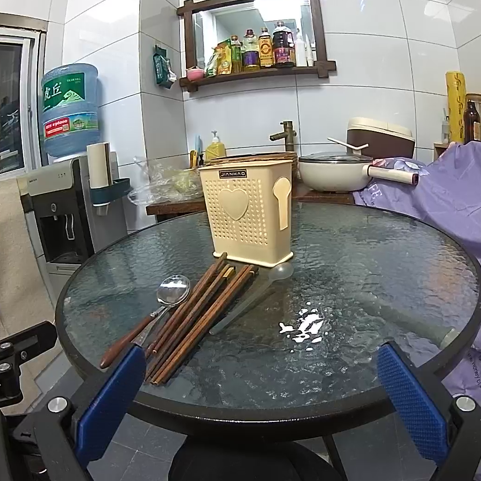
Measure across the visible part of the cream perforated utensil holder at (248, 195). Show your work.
True size ≈ 13.6 cm
Opposite edges: (207, 213), (290, 212)
Apparent size = √((290 − 207)² + (213 − 212)²) = 83 px
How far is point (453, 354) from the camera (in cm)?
21.4
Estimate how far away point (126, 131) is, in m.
1.02
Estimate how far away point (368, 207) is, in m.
0.77
